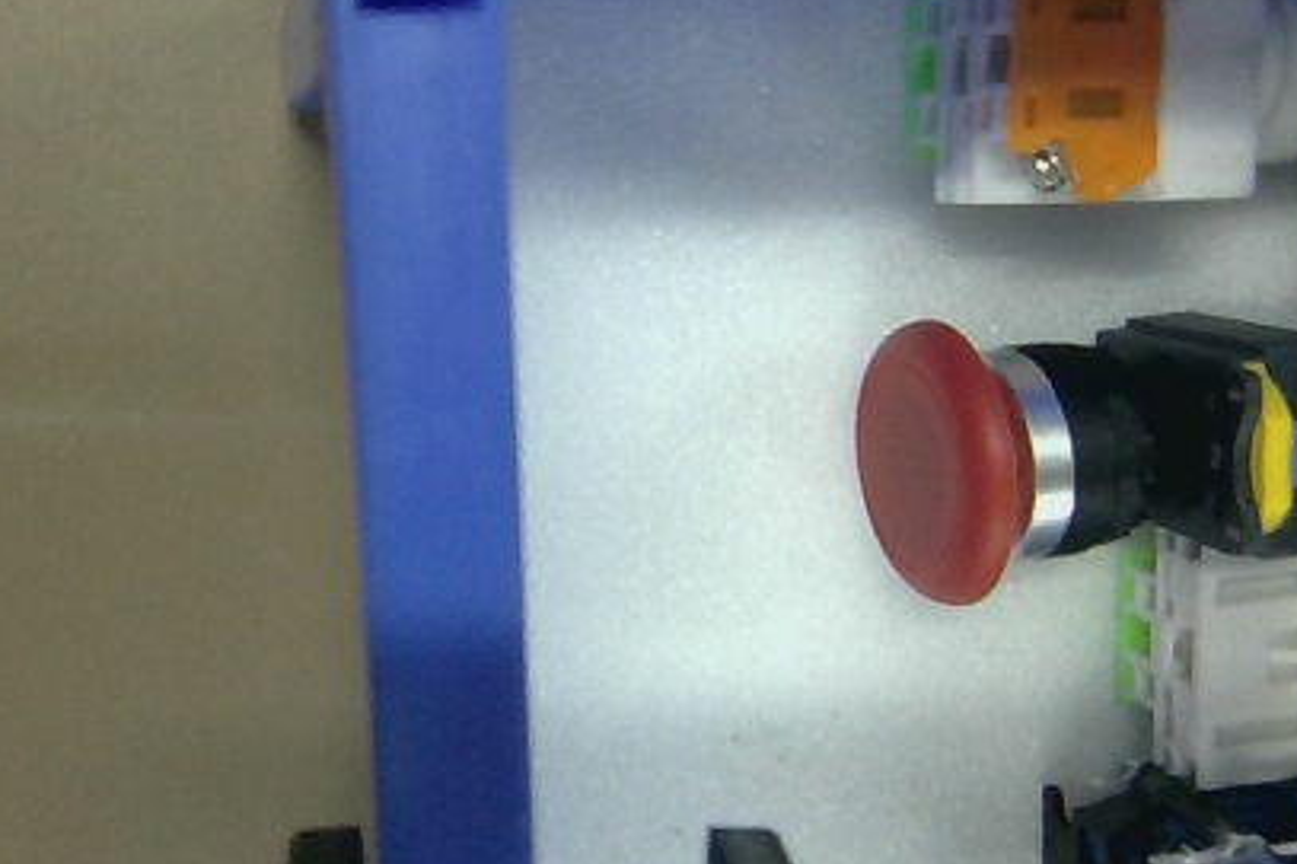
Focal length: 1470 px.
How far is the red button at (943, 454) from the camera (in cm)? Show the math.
Physical size ≈ 4.3 cm
Opposite edges: (924, 320), (965, 604)
Apparent size = sqrt((965 - 924)^2 + (604 - 320)^2) = 287 px
Distance = focal length * physical size / apparent size = 1470 * 4.3 / 287 = 22.0 cm
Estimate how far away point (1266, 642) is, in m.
0.228
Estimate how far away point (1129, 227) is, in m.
0.244
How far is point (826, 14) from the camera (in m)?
0.233
